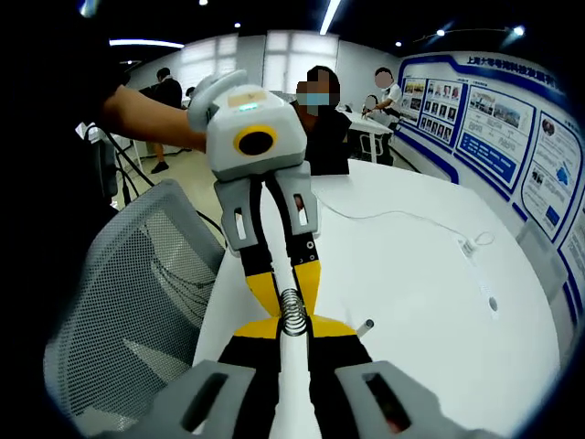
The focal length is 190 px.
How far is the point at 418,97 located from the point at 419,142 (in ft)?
3.120

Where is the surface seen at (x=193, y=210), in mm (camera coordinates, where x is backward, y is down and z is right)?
(-282, -26, -167)

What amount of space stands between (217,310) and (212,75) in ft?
0.928

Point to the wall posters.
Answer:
[497, 119]

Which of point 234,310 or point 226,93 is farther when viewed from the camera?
point 234,310

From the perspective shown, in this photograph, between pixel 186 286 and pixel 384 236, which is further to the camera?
pixel 384 236

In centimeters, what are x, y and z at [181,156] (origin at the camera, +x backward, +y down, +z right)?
(-280.5, -123.1, -202.1)

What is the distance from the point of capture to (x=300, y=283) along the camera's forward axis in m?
0.140

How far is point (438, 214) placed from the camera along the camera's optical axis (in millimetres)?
498

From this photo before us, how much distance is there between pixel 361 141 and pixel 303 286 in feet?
7.844

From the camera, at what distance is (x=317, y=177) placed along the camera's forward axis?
1.945ft

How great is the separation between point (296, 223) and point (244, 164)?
61 millimetres

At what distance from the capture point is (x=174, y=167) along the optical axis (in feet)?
7.992

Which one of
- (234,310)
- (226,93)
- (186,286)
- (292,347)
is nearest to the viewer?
(226,93)

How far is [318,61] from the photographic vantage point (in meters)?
3.017

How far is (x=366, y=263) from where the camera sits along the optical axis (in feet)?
1.099

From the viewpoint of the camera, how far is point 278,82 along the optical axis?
3393 millimetres

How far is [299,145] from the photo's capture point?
5.25 inches
